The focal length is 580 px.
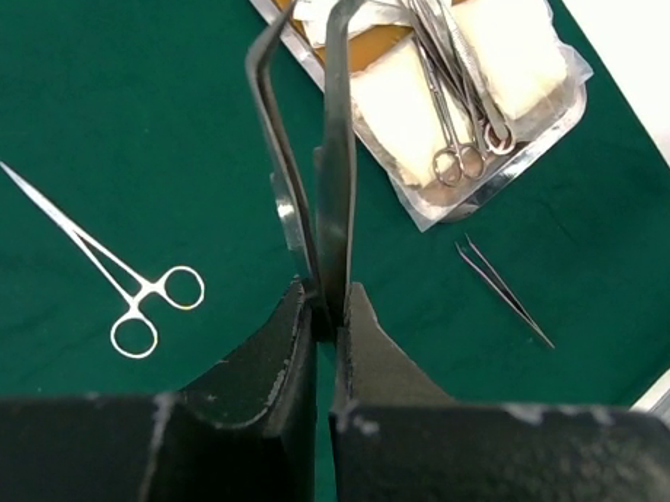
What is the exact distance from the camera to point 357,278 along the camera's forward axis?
42.3 centimetres

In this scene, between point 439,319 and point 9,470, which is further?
point 439,319

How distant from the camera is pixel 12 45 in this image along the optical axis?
1.245ft

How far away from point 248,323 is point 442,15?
26.9 cm

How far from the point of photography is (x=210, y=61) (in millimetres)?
405

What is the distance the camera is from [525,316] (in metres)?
0.448

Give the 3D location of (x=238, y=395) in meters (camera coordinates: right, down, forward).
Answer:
(-0.013, 0.019, 0.077)

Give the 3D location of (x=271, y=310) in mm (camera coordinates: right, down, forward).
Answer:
(-45, 42, 410)

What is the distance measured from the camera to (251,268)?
1.339 ft

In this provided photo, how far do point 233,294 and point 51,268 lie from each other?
119 millimetres

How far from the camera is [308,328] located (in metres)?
0.109

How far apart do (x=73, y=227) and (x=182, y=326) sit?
9.8 cm

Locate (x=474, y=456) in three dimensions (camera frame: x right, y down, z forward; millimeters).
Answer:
(8, 11, 31)

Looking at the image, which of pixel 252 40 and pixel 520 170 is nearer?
pixel 252 40

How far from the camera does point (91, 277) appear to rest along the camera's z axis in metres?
0.387

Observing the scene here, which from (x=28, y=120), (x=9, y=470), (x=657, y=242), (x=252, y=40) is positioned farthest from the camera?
(x=657, y=242)

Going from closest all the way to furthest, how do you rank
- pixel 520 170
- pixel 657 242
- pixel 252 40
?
pixel 252 40, pixel 520 170, pixel 657 242

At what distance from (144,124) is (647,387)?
447 millimetres

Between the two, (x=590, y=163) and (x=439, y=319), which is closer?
(x=439, y=319)

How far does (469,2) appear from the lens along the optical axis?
42.2 cm

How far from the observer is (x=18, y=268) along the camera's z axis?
378mm

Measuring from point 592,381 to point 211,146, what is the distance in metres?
0.351

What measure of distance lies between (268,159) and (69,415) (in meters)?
0.387
